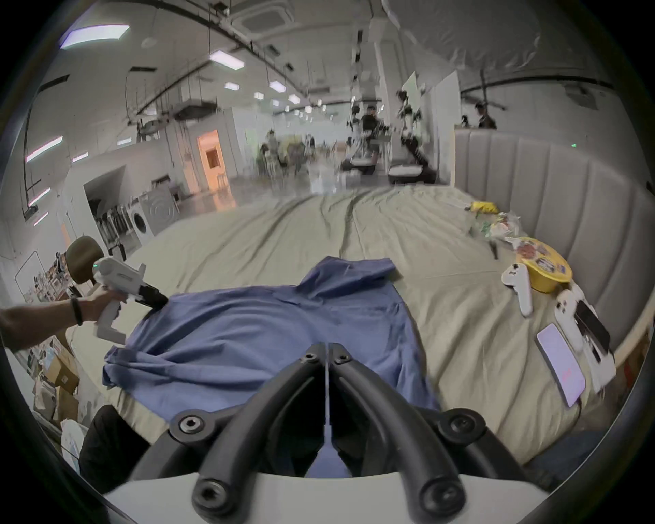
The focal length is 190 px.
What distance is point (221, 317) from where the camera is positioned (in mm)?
347

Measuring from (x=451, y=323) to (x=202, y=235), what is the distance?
0.959 meters

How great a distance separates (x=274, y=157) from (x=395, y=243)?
6.420 metres

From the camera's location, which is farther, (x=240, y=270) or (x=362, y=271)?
(x=240, y=270)

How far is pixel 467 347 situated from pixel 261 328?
0.346 meters

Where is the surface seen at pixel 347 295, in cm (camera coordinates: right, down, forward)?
(3.8, 6.3, 36.0)

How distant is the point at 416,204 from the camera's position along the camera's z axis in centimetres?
72.8

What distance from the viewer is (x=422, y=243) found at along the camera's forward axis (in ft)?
1.582

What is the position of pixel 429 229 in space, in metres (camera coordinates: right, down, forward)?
(0.313, -0.101, 0.541)

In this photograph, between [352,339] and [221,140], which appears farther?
[221,140]

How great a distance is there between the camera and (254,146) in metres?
6.028

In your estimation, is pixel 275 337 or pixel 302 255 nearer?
pixel 275 337

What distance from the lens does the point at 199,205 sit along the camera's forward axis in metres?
4.576

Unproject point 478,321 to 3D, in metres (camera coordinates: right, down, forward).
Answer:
(0.261, 0.103, 0.260)

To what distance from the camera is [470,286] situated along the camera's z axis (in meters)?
0.329

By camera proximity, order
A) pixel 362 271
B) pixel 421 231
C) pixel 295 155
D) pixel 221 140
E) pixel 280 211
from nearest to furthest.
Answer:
pixel 362 271
pixel 421 231
pixel 280 211
pixel 295 155
pixel 221 140

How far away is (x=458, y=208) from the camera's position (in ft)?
2.141

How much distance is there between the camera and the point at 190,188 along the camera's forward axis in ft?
19.513

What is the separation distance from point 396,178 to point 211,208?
3945mm

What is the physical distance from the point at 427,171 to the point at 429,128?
4.641 feet

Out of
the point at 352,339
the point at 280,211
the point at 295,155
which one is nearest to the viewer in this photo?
the point at 352,339

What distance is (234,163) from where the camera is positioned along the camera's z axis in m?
6.086

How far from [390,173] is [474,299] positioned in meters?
2.732
